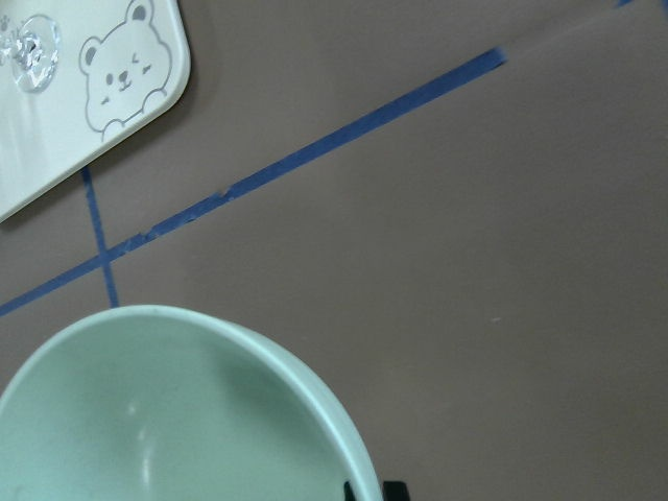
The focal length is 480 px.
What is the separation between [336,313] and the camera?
11.24 inches

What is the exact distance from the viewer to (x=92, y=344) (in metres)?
0.181

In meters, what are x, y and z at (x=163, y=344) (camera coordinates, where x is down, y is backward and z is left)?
(0.037, -0.185, 0.066)

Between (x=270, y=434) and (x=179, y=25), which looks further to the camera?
(x=179, y=25)

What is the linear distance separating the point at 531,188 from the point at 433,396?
4.66 inches

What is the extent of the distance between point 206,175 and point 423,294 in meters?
0.174

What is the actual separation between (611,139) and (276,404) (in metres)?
0.187

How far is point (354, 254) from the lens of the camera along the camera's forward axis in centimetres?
28.1

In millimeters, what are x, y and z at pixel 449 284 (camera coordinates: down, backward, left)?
(19, -254, -60)

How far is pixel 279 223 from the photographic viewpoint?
12.04 inches

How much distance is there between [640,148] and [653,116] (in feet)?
0.048

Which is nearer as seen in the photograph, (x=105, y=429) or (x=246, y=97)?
(x=105, y=429)

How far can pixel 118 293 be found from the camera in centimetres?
37.8

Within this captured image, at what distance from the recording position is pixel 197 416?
0.191 metres

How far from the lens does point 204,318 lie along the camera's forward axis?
0.566ft

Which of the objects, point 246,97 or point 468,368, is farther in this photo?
point 246,97

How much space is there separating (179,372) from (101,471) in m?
0.049

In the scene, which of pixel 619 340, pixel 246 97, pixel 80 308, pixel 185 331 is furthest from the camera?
pixel 80 308

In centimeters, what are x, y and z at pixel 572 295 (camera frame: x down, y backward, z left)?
(2.2, -22.6, -11.1)

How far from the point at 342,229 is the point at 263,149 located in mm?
78

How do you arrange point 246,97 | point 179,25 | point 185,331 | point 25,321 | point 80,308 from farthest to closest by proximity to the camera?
point 25,321, point 80,308, point 179,25, point 246,97, point 185,331

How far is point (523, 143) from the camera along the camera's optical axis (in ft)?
0.777

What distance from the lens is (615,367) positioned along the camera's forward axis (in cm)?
21.7
